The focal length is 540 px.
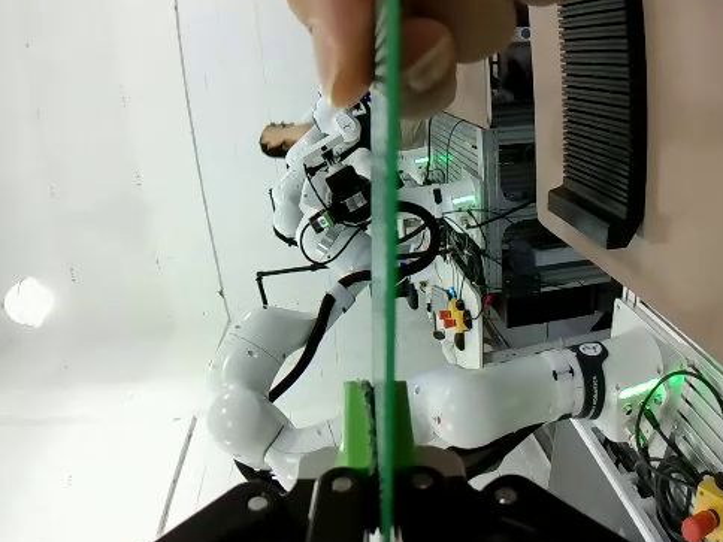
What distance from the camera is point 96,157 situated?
4.46 meters

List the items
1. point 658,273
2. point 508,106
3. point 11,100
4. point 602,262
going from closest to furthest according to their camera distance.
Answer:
point 658,273, point 602,262, point 508,106, point 11,100

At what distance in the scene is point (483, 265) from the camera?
1.90 metres

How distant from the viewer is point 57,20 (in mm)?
3883

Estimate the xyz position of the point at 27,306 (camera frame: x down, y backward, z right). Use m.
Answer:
(0.242, -3.040, -2.179)

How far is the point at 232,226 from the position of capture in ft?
16.32

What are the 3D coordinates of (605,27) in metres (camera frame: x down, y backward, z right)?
(-0.276, -0.525, 0.278)

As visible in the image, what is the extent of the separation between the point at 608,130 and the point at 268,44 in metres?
4.30

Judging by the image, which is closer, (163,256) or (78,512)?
(78,512)

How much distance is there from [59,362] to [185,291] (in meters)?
1.54

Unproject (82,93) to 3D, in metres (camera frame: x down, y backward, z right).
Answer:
(-1.588, -4.202, -2.506)

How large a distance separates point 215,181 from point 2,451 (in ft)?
10.09

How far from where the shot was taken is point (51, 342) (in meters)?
5.08

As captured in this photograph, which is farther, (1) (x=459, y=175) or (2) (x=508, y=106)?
(1) (x=459, y=175)

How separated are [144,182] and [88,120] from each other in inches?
31.28

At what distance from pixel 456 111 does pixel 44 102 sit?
402.1 centimetres

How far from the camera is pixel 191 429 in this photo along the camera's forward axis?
393.4 cm

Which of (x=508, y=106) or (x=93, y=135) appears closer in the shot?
(x=508, y=106)

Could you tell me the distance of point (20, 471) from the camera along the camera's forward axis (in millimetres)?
3375

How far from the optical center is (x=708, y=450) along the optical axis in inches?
25.50

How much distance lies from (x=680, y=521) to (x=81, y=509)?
3.63 meters

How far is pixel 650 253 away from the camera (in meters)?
0.55

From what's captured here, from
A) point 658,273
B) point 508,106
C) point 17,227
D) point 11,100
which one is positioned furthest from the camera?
point 17,227
